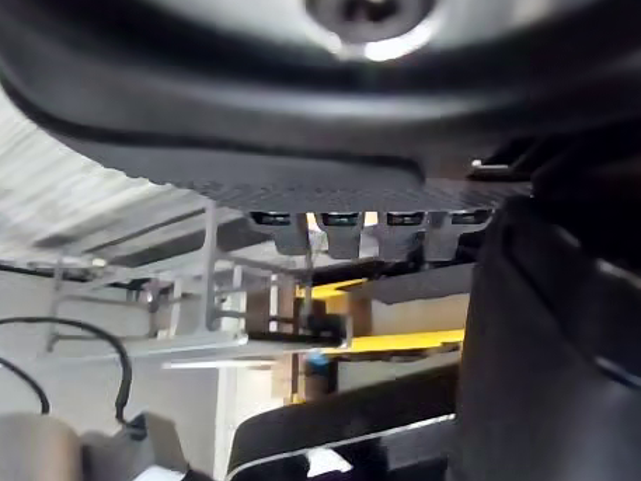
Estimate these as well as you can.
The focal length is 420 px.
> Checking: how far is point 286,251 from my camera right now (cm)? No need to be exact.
14 centimetres or so.
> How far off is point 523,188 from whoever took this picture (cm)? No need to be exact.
It's about 6 centimetres away.
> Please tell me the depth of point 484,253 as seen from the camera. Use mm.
Close to 69 millimetres.
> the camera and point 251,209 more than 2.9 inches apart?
yes
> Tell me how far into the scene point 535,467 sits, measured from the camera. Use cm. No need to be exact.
I'd say 5 centimetres.
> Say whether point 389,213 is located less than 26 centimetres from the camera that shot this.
yes
